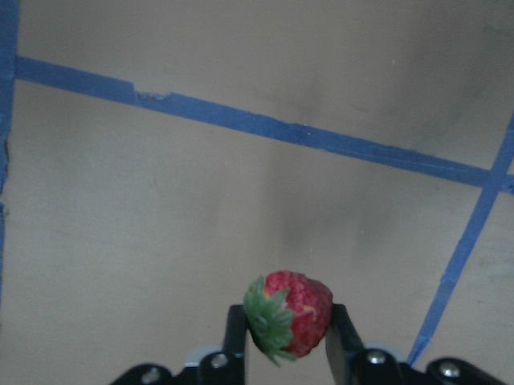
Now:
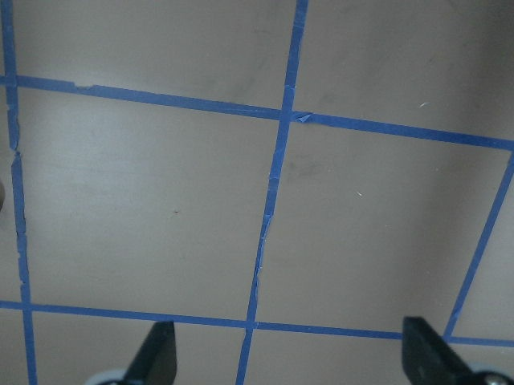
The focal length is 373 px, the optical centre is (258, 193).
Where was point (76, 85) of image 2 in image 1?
[137, 90]
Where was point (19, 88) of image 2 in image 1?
[18, 83]
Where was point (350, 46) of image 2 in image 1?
out of view
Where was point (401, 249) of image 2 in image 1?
out of view
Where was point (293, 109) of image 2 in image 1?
[509, 172]
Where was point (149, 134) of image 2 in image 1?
[258, 193]
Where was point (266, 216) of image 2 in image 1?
[420, 338]
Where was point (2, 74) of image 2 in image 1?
out of view
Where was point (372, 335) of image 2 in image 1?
out of view
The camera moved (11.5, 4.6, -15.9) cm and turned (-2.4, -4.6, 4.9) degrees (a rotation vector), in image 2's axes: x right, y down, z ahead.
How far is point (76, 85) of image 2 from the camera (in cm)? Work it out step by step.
Match in image 1: (137, 90)
Lens distortion: small
Corrected for the turn = (137, 90) rotated by (2.4, 4.6, -4.9) degrees = (159, 85)
Parallax in x = 159 − 76 = 83 px
Pixels from centre = 159 − 258 = -99 px
Depth = (focal length × move right − pixels from centre × move ahead) / parallax = (373 × 11.5 − (-99) × (-15.9)) / 83 = (4289.5 − 1574.1) / 83 = 2715.4 / 83 = 32.7 cm
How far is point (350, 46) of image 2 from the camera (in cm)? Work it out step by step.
Match in image 1: out of view, so can't triangulate
Depth ≈ 32.8 cm
